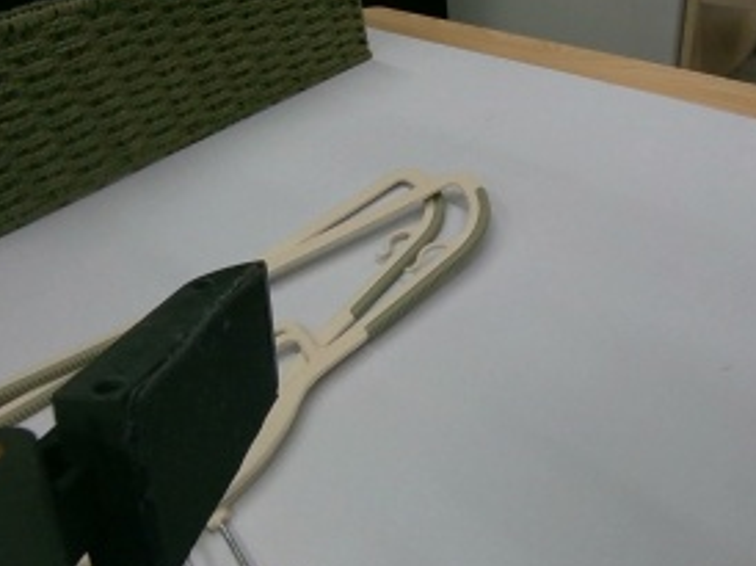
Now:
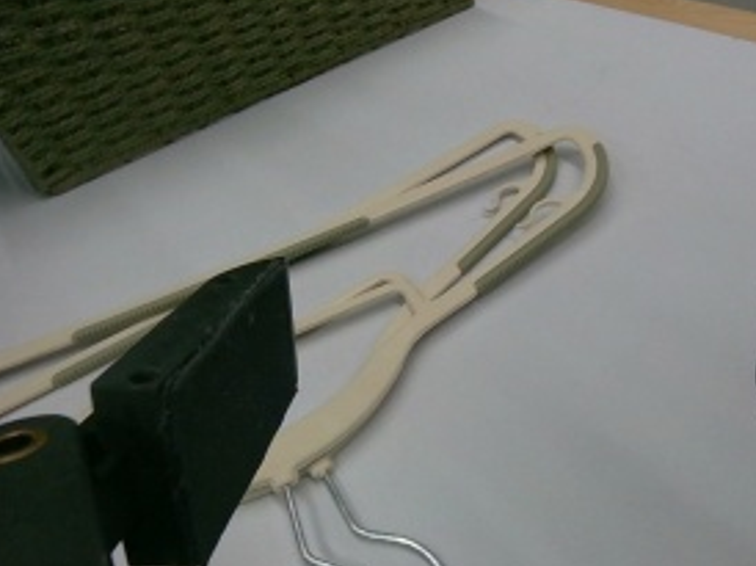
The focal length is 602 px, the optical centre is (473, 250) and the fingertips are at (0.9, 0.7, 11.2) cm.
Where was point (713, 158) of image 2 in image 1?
[587, 197]
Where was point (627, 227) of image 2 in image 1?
[512, 265]
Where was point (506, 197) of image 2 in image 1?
[397, 242]
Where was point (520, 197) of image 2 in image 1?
[410, 241]
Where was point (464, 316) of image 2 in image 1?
[357, 359]
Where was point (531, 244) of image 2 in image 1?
[418, 286]
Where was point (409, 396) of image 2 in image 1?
[305, 440]
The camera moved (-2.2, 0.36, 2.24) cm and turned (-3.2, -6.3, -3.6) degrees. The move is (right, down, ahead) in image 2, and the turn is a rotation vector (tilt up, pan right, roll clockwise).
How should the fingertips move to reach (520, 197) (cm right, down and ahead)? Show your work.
Match in image 1: (410, 241)
Lens distortion: small
Corrected for the turn = (410, 241) rotated by (3.2, 6.3, 3.6) degrees = (478, 206)
Shift in x = 478 − 520 = -42 px
Pixels from centre = 478 − 473 = 5 px
Depth = (focal length × move right − pixels from centre × move ahead) ÷ shift = (602 × (-2.2) − 5 × 2.24) ÷ (-42) = (-1324.4 − 11.2) ÷ (-42) = -1335.6 ÷ (-42) = 31.8 cm
Right of the camera = (x − centre x) × depth ÷ focal length = (520 − 473) × 31.8 ÷ 602 = 2.5 cm
Down from the camera = (y − centre y) × depth ÷ focal length = (197 − 250) × 31.8 ÷ 602 = -2.8 cm
Offset = (right, down, depth) − fingertips = (2.5, -2.8, 31.8) − (0.9, 0.7, 11.2) = (1.6, -3.5, 20.6) cm
Between the fingers? no
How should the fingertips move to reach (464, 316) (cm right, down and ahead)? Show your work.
Match in image 1: (357, 359)
Lens distortion: small
Corrected for the turn = (357, 359) rotated by (3.2, 6.3, 3.6) degrees = (420, 318)
Shift in x = 420 − 464 = -44 px
Pixels from centre = 420 − 473 = -53 px
Depth = (focal length × move right − pixels from centre × move ahead) ÷ shift = (602 × (-2.2) − (-53) × 2.24) ÷ (-44) = (-1324.4 − (-118.72)) ÷ (-44) = -1205.68 ÷ (-44) = 27.4 cm
Right of the camera = (x − centre x) × depth ÷ focal length = (464 − 473) × 27.4 ÷ 602 = -0.4 cm
Down from the camera = (y − centre y) × depth ÷ focal length = (316 − 250) × 27.4 ÷ 602 = 3.0 cm
Offset = (right, down, depth) − fingertips = (-0.4, 3.0, 27.4) − (0.9, 0.7, 11.2) = (-1.3, 2.3, 16.2) cm
Between the fingers? no
